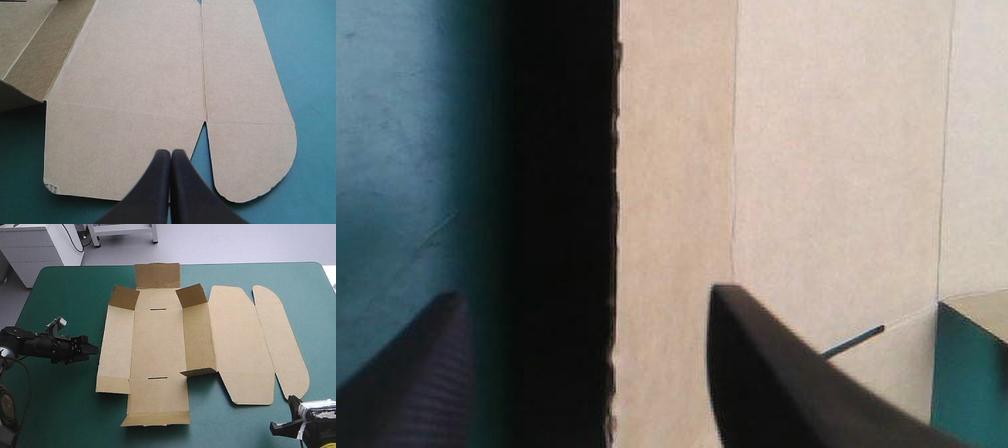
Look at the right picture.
Work out how far the gripper fingertips are from the box @ 973,375. [cm] No need to be exact. Write numbers in words.
Answer:
Thirty-three centimetres
